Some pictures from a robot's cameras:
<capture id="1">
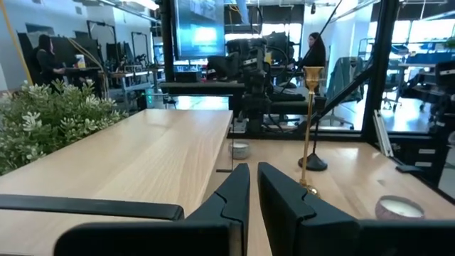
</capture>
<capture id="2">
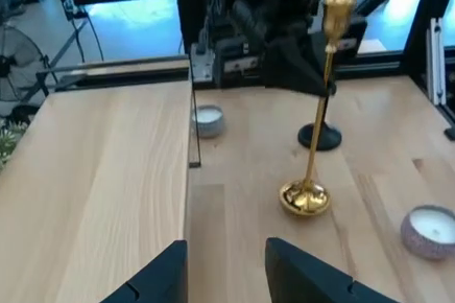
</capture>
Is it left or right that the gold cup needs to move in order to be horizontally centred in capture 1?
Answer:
left
